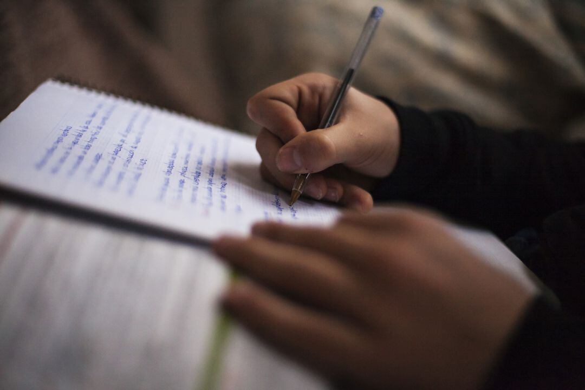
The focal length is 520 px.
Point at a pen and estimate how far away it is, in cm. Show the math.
Position in the image: (343, 89)
Edge pixels: (290, 205), (378, 8)
Apparent span = sqrt((378 - 290)^2 + (205 - 8)^2) = 216 px
True span: about 13.5 cm
Depth = focal length * true span / apparent span = 520 * 13.5 / 216 = 32.5 cm
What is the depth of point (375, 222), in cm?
23.5
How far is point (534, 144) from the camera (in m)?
0.405
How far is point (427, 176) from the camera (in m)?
0.375
